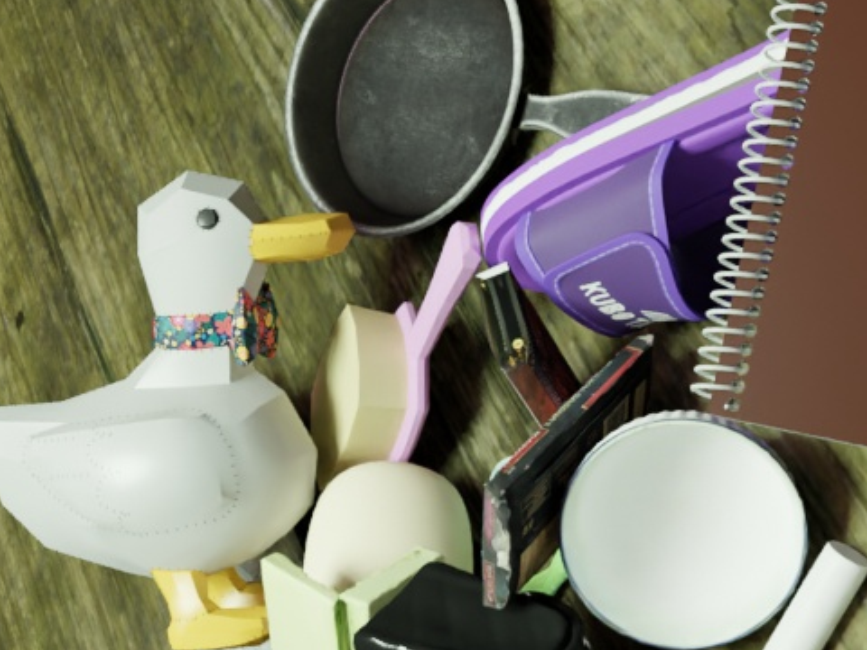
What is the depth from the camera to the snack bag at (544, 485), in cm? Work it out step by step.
Edge pixels: (647, 335), (483, 604)
Actual size across the view ≈ 15.5 cm
Apparent size = √((647 - 483)² + (604 - 335)²) = 315 px
Focal length ≈ 1660 px
Distance = focal length × actual size / apparent size = 1660 × 15.5 / 315 = 81.7 cm
